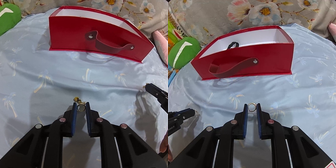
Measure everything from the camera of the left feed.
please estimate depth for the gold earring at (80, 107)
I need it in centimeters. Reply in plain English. I'd estimate 12.8 cm.
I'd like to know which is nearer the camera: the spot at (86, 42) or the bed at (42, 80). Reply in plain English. Should be the bed at (42, 80).
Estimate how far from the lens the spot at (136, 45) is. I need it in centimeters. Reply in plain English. 17.8 cm.
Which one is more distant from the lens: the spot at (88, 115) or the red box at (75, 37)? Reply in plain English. The more distant is the red box at (75, 37).
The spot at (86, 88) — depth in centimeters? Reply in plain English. That's 14.6 cm.
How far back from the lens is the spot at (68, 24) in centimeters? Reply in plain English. It's roughly 12.8 cm from the lens.
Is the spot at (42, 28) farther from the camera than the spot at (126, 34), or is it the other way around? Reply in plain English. The more distant is the spot at (42, 28).
